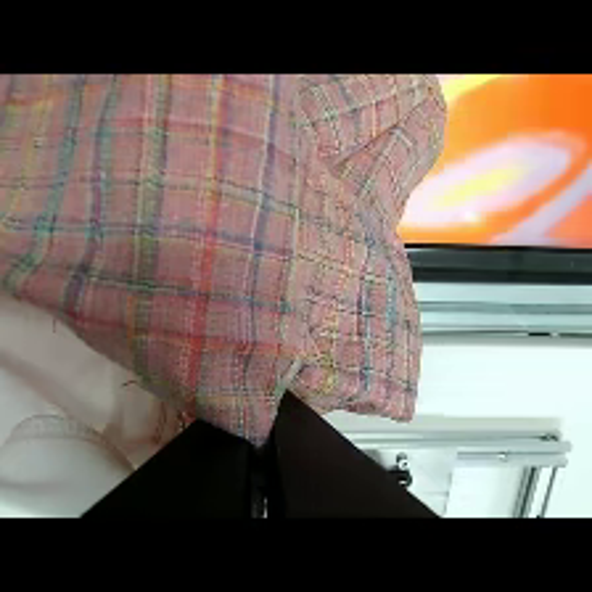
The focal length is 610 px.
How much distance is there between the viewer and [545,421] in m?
0.471

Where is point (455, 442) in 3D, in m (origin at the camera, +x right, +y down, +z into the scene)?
(0.155, 0.089, 0.472)

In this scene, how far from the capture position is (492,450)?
0.477 meters

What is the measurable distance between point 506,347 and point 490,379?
0.027 meters

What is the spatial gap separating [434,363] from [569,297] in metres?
0.104

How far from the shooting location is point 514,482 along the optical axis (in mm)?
494

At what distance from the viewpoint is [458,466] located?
1.584 feet

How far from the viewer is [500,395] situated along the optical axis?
459mm

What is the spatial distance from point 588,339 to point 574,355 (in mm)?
15

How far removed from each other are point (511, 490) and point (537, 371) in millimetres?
111

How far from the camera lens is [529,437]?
47.6 centimetres

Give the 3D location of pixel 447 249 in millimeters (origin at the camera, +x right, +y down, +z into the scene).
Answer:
(130, -54, 412)

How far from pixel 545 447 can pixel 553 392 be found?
0.050m

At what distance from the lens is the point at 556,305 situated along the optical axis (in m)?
0.434

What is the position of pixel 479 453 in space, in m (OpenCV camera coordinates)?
(0.176, 0.098, 0.478)

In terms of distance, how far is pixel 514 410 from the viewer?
46.5cm

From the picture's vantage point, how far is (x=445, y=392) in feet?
1.485

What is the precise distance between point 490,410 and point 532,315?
0.261 feet
